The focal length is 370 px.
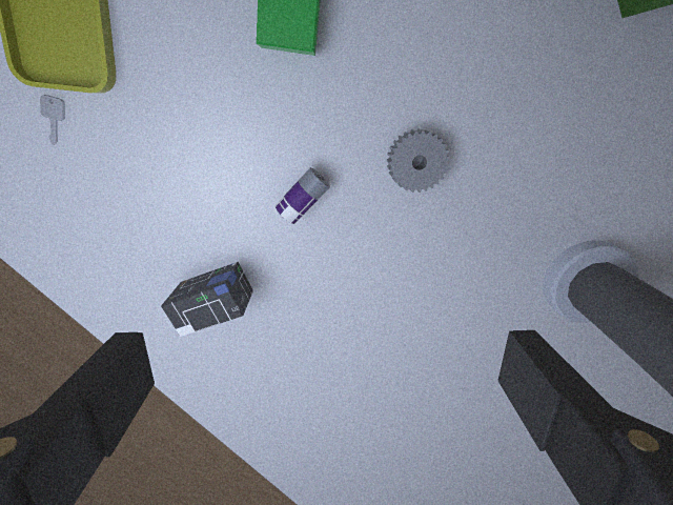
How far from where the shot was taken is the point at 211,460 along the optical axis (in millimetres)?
1835

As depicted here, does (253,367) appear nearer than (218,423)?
Yes

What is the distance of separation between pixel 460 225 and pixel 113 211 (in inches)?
13.77

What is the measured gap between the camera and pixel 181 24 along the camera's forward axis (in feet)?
0.997

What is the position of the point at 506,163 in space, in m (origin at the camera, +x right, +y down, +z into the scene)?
(0.163, -0.085, 0.351)

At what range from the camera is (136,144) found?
1.116ft

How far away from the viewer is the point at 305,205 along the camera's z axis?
0.340 m

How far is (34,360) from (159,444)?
67.9 cm

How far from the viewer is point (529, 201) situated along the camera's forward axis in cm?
36.6

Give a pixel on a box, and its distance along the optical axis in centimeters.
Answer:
(208, 299), 34.5 centimeters

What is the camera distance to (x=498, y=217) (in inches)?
14.64

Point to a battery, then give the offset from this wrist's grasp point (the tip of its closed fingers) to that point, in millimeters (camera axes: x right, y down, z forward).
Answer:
(302,196), offset (-29, -82, 227)

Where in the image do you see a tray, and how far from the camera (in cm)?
[59,43], 30.6 cm

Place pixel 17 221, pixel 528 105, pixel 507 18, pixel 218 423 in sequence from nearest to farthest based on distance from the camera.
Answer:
pixel 507 18
pixel 528 105
pixel 17 221
pixel 218 423

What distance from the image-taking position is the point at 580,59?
0.318 m

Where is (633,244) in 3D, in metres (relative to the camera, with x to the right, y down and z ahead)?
(0.313, -0.008, 0.385)

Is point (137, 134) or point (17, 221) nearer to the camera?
point (137, 134)

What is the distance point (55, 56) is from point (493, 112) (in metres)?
0.384

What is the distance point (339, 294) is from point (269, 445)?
249 millimetres

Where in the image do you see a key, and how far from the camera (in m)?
(53, 114), 0.326 m

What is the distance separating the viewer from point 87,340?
5.086 ft

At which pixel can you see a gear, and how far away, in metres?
[428,163], 0.331 metres
